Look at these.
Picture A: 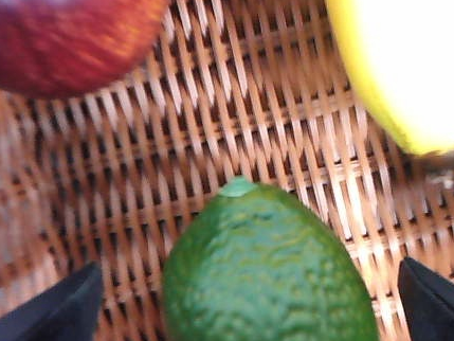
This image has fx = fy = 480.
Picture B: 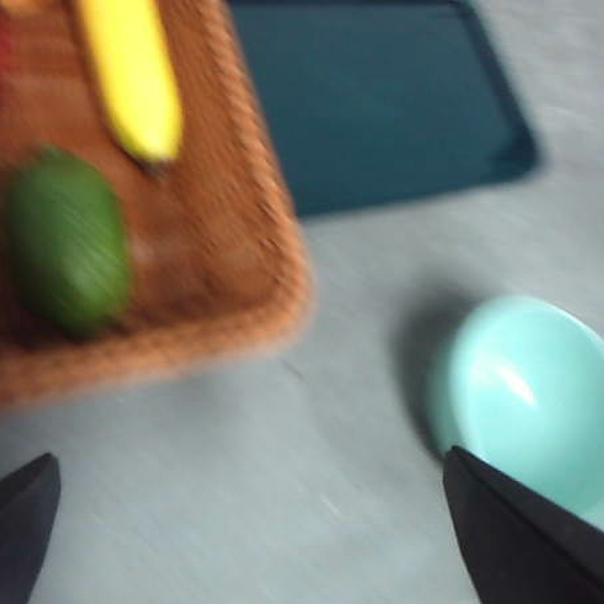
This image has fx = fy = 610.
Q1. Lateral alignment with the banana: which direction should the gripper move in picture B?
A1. Left.

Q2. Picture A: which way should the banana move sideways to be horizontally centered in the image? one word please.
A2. Left.

